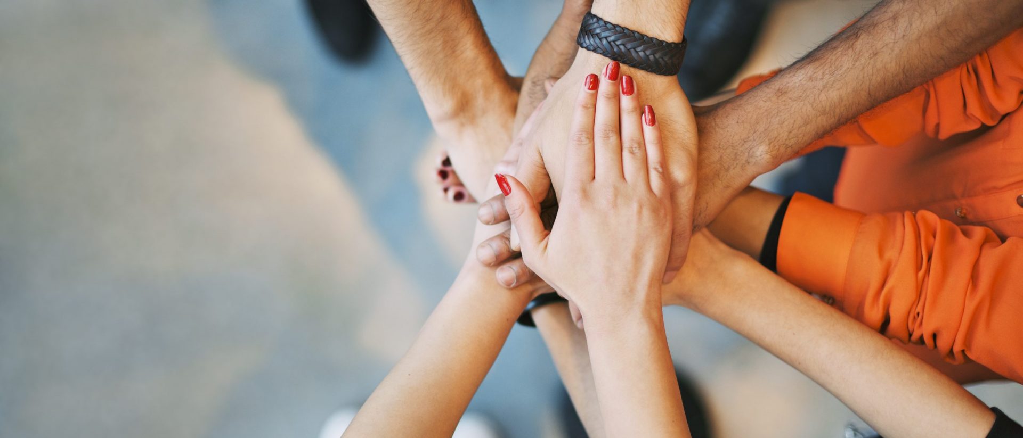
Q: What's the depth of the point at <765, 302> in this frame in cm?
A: 51.6
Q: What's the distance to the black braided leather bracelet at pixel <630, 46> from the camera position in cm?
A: 45.6
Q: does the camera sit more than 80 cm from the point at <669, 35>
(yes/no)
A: no
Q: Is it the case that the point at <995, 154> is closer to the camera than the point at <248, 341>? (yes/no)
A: yes
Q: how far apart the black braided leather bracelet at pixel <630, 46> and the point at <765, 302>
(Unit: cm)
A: 20.7
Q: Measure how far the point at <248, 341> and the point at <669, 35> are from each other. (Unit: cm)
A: 46.6
